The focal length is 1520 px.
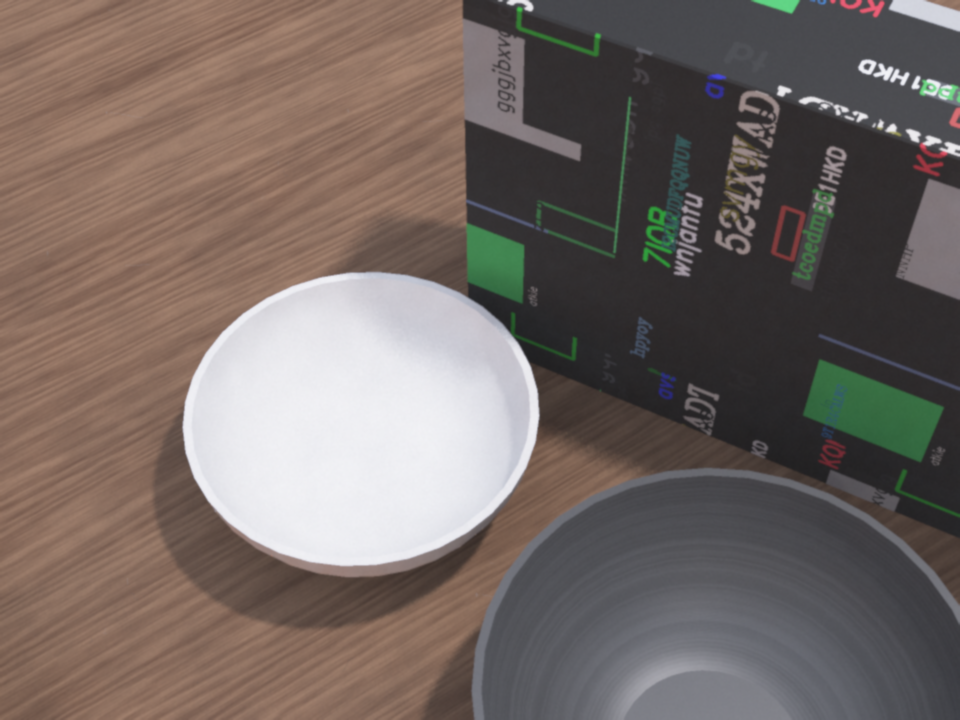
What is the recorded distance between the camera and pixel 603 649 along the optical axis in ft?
1.75

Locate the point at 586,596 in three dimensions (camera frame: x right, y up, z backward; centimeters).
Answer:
(3.7, -8.3, -53.0)

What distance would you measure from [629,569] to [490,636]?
0.07 m

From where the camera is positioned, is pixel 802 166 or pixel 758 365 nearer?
pixel 802 166

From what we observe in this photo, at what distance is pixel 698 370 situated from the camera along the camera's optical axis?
572mm

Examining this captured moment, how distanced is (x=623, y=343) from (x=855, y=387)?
0.301 feet

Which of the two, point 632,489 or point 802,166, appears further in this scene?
point 632,489

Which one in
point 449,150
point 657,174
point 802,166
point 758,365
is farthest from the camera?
point 449,150

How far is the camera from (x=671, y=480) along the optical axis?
20.44 inches

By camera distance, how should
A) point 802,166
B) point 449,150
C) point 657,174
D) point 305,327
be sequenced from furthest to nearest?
point 449,150 > point 305,327 > point 657,174 > point 802,166

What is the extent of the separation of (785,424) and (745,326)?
0.171 feet

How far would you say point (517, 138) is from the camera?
52.3 centimetres

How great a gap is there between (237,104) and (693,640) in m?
0.34

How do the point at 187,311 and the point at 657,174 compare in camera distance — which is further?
the point at 187,311

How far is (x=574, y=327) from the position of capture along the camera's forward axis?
0.59 m

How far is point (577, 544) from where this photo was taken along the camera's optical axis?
52.0cm

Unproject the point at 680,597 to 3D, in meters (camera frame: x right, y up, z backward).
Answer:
(0.072, -0.085, -0.542)

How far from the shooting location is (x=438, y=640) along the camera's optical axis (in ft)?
1.80

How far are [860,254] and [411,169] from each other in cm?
25.9

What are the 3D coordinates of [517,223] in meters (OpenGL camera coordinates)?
(0.014, 0.050, -0.558)

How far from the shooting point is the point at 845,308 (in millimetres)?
508

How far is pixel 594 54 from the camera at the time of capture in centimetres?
47.6

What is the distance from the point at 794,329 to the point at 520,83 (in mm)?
128
